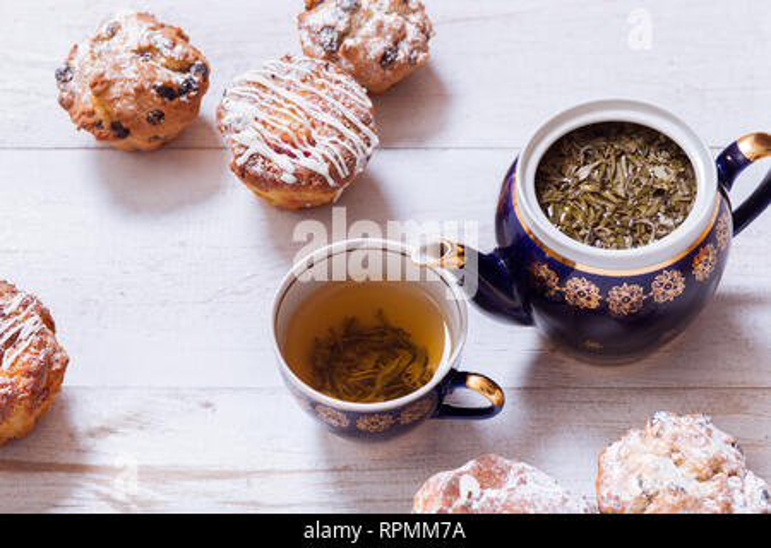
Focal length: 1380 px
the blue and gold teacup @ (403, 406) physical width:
3.4 inches
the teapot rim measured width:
3.3 inches
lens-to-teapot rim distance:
22.8 inches
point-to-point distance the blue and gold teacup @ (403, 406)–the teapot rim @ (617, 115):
6.0 inches
